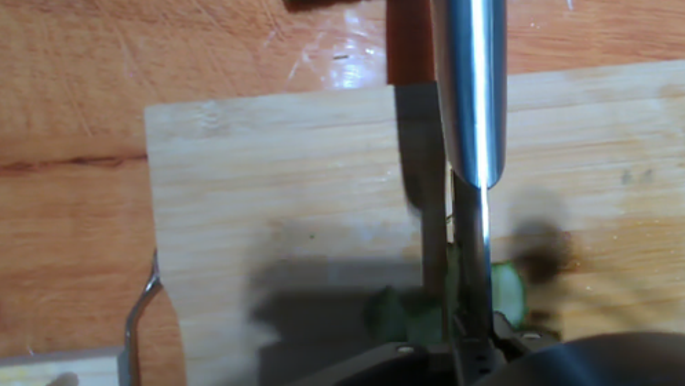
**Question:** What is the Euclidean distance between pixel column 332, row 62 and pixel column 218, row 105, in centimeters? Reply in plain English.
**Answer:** The direct distance between pixel column 332, row 62 and pixel column 218, row 105 works out to 5.8 cm.

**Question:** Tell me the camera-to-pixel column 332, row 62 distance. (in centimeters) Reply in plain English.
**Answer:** Pixel column 332, row 62 has a depth from the camera of 29.5 cm.

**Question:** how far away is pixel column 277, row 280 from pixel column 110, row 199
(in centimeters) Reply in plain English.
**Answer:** The straight-line distance between pixel column 110, row 199 and pixel column 277, row 280 is 8.7 cm.

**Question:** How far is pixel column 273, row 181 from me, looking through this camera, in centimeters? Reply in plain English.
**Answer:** From the lens, pixel column 273, row 181 is about 27.8 cm away.

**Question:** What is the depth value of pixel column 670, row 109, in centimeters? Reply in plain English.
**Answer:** The distance from the camera to pixel column 670, row 109 is 28.3 cm.

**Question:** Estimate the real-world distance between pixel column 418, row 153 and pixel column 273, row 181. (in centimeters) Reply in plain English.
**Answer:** The Euclidean distance from pixel column 418, row 153 to pixel column 273, row 181 measures 6.6 cm.

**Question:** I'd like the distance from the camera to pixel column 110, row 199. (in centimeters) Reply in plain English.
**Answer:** In camera coordinates, pixel column 110, row 199 has a depth of 29.4 cm.

